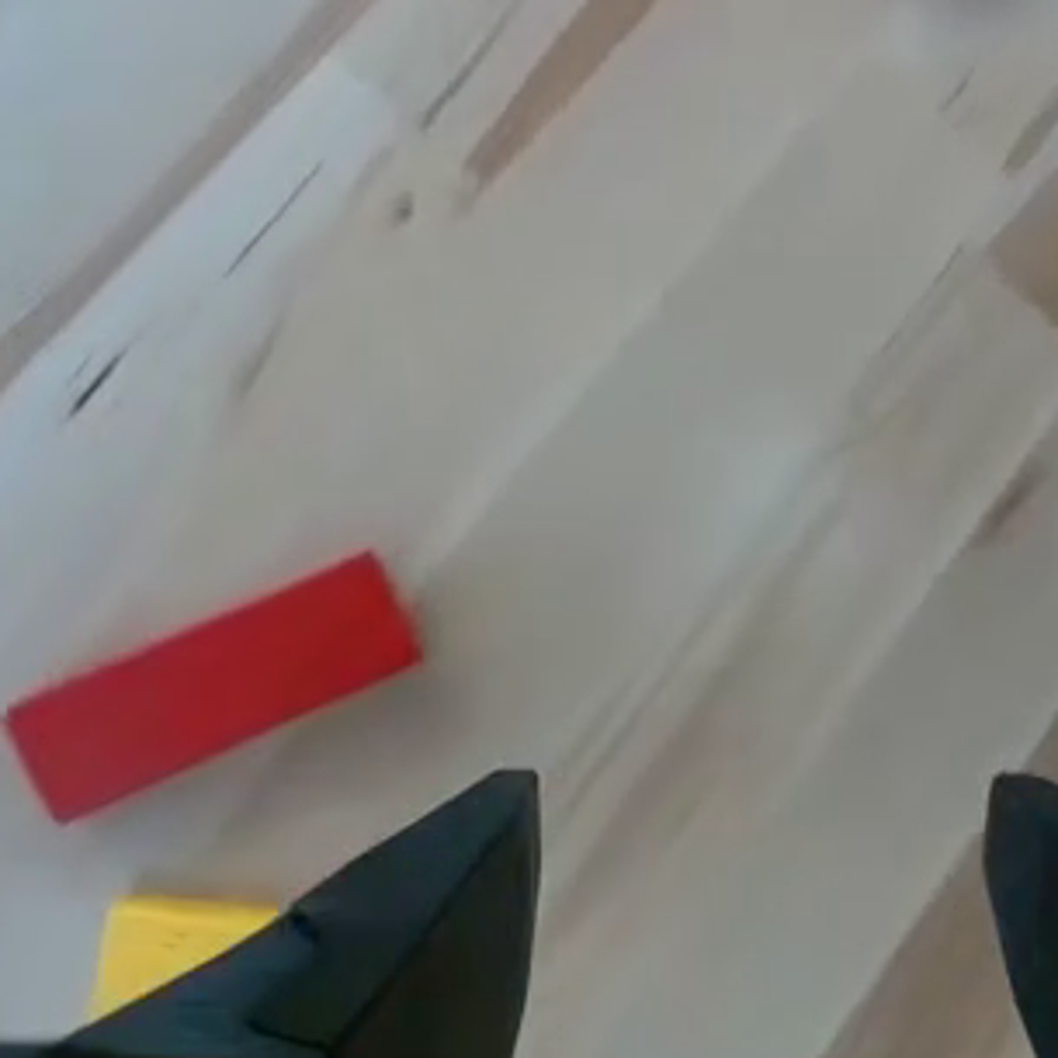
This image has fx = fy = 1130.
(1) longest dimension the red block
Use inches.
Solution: Approx. 3.0 inches
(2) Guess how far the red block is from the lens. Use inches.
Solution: Approx. 8.5 inches
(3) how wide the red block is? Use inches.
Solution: Approx. 1.0 inches
